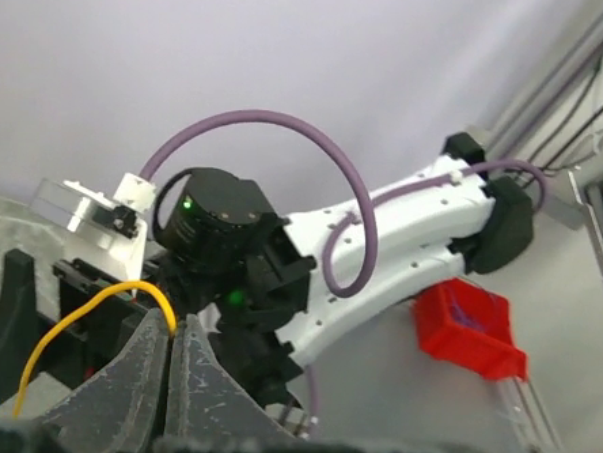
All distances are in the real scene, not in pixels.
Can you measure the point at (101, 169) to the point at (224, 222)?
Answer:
477 mm.
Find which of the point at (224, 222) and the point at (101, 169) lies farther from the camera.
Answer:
The point at (101, 169).
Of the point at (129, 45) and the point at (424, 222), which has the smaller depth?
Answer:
The point at (424, 222).
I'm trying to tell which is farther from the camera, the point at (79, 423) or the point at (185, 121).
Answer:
The point at (185, 121).
